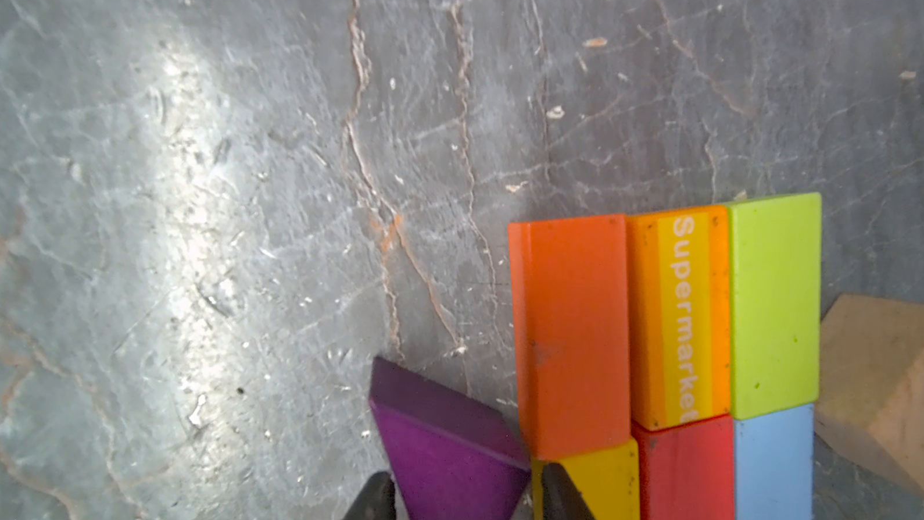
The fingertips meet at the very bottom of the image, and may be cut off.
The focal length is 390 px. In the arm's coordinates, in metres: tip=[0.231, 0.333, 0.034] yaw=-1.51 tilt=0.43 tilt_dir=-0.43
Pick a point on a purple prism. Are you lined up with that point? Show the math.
Purple prism: at (446, 488)
Spot straight below the gripper: (466, 505)
Offset right in the picture: about -0.006 m
Offset up in the picture: about 0.009 m
Picture right, in the arm's axes = (cos(yaw), sin(yaw)) = (cos(-1.51), sin(-1.51)) = (0.061, -0.998)
Picture up, in the arm's axes = (-sin(yaw), cos(yaw)) = (0.998, 0.061)
Move = offset right * picture right + offset up * picture up = -0.006 * (0.061, -0.998) + 0.009 * (0.998, 0.061) = (0.009, 0.007) m
New position = tip + move = (0.231, 0.333) + (0.009, 0.007) = (0.240, 0.340) m
Distance to move = sqrt(0.009^2 + 0.007^2) = 0.011 m
Lined up (within 0.02 m)? 0.011 < 0.02, so yes
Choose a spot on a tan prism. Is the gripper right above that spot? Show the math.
Tan prism: at (882, 392)
Spot straight below the gripper: (466, 505)
Offset right in the picture: about 0.118 m
Offset up in the picture: about 0.021 m
Picture right, in the arm's axes = (cos(yaw), sin(yaw)) = (cos(-1.51), sin(-1.51)) = (0.061, -0.998)
Picture up, in the arm's axes = (-sin(yaw), cos(yaw)) = (0.998, 0.061)
Move = offset right * picture right + offset up * picture up = 0.118 * (0.061, -0.998) + 0.021 * (0.998, 0.061) = (0.028, -0.116) m
New position = tip + move = (0.231, 0.333) + (0.028, -0.116) = (0.259, 0.217) m
Distance to move = sqrt(0.028^2 + (-0.116)^2) = 0.119 m
Lined up (within 0.02 m)? 0.119 >= 0.02, so no
